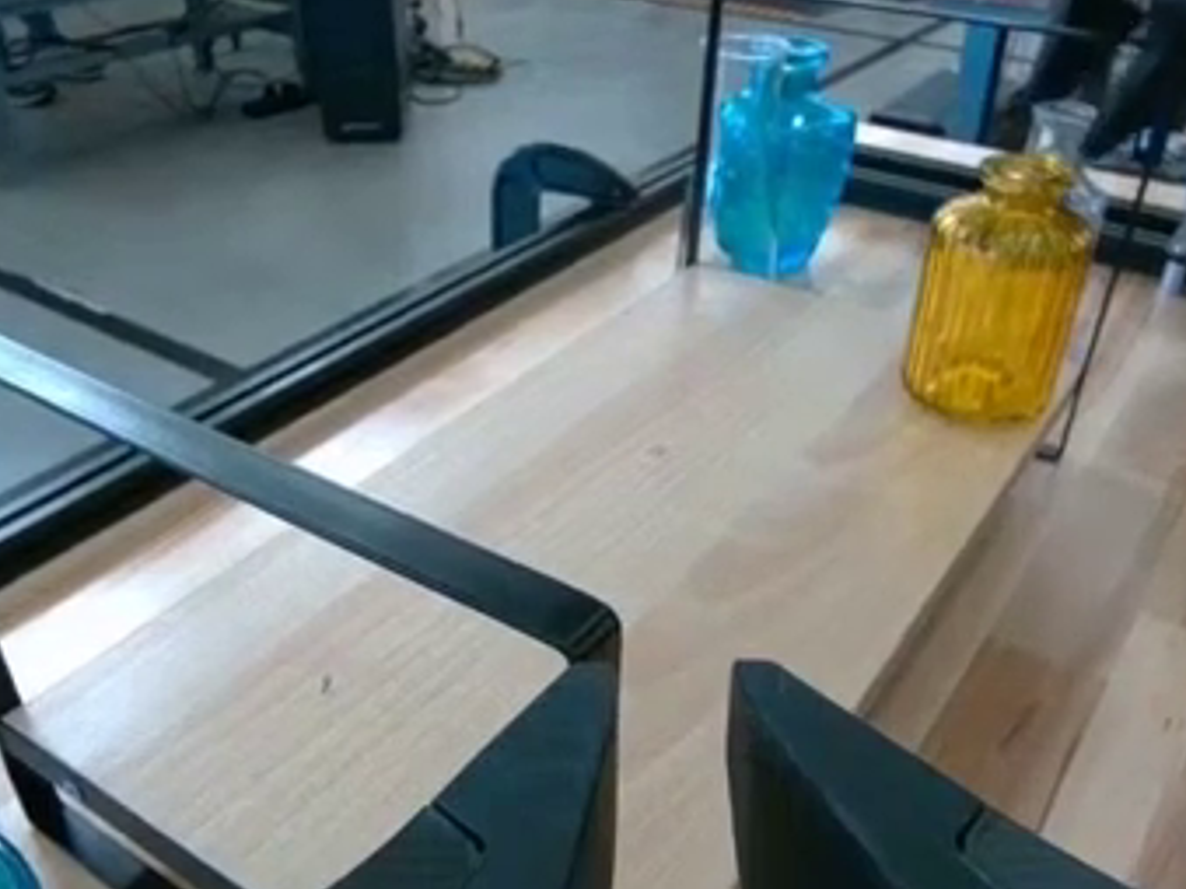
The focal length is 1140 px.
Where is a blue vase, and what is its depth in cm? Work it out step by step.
Pixel: (778, 127)
Opposite edges: (713, 148), (849, 166)
Size in pixels = √((849 - 713)² + (166 - 148)²) = 137 px
True size ≈ 8.0 cm
Distance from the camera = focal length · true size / size in pixels = 1140 · 8.0 / 137 = 66.6 cm
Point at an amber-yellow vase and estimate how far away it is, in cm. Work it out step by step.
Pixel: (1012, 243)
Opposite edges: (968, 417), (1033, 156)
Size in pixels = √((1033 - 968)² + (417 - 156)²) = 269 px
True size ≈ 10.3 cm
Distance from the camera = focal length · true size / size in pixels = 1140 · 10.3 / 269 = 43.7 cm
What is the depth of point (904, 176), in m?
0.803
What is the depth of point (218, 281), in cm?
277.2
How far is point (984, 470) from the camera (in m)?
0.431
